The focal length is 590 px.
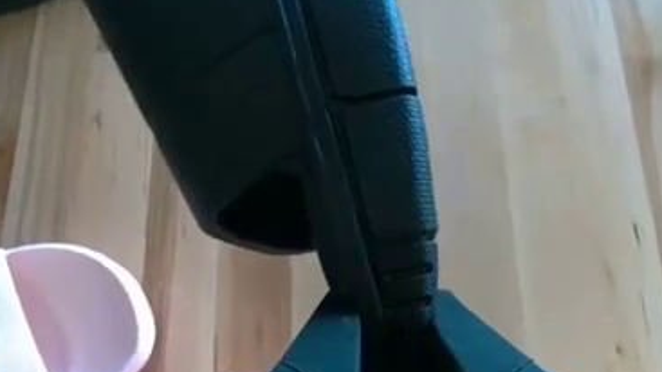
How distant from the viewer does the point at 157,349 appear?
0.331 m

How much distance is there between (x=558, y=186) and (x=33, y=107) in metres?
0.345

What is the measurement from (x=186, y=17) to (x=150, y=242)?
27.7cm

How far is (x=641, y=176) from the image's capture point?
370 millimetres

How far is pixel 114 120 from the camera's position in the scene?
385mm

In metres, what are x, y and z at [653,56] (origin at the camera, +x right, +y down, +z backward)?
(0.223, -0.089, -0.404)

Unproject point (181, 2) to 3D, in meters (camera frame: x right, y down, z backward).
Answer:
(-0.025, -0.030, -0.099)

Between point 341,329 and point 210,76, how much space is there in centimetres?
4.7

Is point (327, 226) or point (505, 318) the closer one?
point (327, 226)

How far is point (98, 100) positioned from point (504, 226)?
0.275 metres

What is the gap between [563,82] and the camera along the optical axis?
0.396m

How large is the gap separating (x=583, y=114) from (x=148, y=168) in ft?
0.937

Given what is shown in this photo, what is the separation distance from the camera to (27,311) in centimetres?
32.2

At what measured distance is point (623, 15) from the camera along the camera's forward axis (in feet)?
1.367

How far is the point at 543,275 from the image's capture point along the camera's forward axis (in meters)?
0.346

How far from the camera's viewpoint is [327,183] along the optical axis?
9.3 cm

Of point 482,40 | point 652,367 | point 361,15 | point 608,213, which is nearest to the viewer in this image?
point 361,15

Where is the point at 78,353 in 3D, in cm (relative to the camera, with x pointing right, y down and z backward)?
(-14.3, 9.5, -32.6)

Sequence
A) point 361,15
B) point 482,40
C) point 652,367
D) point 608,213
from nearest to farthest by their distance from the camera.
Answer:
point 361,15 < point 652,367 < point 608,213 < point 482,40

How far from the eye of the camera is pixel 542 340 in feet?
1.089

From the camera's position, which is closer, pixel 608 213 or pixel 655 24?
pixel 608 213

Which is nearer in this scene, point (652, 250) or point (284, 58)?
point (284, 58)
